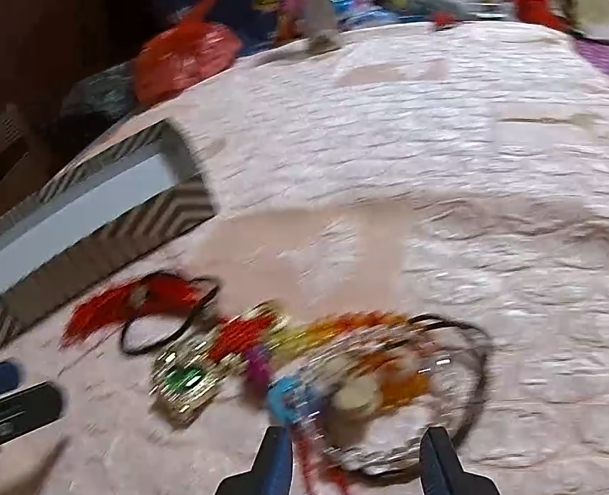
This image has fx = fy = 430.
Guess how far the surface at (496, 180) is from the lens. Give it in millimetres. 264 millimetres.
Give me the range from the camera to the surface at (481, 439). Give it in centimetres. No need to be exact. 13 centimetres.
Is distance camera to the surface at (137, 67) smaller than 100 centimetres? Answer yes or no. Yes.
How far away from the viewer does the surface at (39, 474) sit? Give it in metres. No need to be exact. 0.17 metres.
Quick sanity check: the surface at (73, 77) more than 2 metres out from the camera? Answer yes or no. No.
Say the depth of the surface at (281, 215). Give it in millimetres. 292 millimetres.
